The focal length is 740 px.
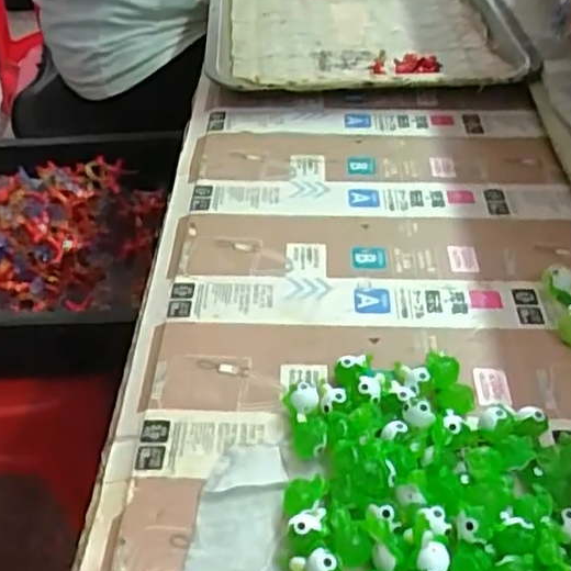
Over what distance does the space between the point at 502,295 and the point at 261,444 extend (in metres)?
0.165

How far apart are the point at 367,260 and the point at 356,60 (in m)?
0.255

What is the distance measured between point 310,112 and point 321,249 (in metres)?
0.162

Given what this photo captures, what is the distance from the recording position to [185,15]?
1019 mm

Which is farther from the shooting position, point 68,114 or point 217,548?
point 68,114

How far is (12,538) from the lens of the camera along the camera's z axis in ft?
3.761

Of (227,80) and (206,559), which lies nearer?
(206,559)

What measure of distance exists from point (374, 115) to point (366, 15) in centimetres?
20.0

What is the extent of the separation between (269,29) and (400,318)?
0.368 meters

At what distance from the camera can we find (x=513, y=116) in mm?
550

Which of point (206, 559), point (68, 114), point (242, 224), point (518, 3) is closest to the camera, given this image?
point (206, 559)

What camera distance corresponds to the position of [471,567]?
0.286 m

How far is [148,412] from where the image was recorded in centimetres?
35.8

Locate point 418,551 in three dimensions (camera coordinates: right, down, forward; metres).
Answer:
(0.052, 0.103, 0.290)

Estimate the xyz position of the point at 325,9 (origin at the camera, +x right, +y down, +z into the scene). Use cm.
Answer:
(3.8, -26.0, 69.0)

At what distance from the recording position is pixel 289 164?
0.508 meters

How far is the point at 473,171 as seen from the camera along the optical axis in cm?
49.9

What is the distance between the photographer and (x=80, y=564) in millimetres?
306

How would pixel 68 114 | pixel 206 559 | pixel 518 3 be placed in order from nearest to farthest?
pixel 206 559 < pixel 518 3 < pixel 68 114

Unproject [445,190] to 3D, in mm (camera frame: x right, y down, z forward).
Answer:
(105, -62, 484)

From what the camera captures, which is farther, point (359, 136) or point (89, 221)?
point (89, 221)

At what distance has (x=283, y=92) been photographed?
55.9cm

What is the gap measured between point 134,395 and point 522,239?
246mm
